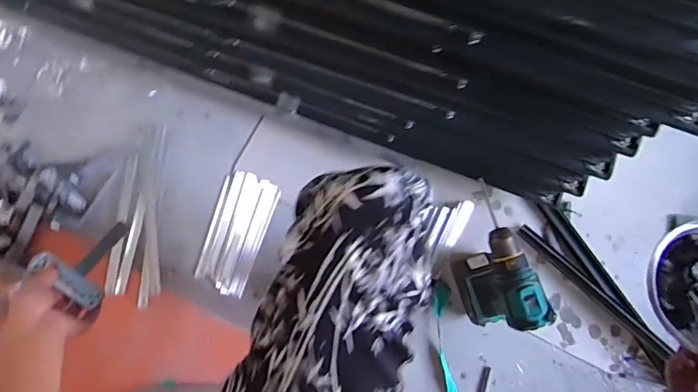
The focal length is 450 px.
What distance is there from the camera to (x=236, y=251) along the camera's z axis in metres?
0.890

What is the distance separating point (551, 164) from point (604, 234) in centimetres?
25.8

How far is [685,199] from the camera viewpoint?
935mm

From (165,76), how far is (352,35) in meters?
0.485

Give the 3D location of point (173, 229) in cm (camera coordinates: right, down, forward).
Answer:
(-35.5, 6.8, 89.3)

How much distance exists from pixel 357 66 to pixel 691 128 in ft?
1.432

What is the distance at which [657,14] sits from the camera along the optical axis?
333mm

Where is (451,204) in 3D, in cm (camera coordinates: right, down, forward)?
(20.0, 1.7, 89.6)

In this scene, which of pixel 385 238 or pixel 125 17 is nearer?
pixel 385 238

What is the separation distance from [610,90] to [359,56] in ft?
1.104

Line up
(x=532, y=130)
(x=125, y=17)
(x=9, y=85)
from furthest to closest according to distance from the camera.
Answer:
(x=9, y=85), (x=125, y=17), (x=532, y=130)

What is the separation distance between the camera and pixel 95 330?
0.826 meters

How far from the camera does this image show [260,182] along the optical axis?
92.2 centimetres

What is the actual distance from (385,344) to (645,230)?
0.739m

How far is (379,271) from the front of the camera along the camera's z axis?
1.242ft

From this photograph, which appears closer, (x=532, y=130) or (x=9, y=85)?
(x=532, y=130)

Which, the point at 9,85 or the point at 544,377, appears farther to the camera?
the point at 9,85

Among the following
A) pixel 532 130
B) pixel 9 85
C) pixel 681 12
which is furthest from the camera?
pixel 9 85

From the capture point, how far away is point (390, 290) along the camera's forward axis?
382mm

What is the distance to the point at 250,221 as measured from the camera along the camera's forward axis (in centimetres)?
90.7

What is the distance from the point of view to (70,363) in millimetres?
801

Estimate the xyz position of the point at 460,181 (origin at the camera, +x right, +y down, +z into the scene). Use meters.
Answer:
(0.228, -0.030, 0.942)

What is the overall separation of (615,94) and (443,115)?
0.821 ft
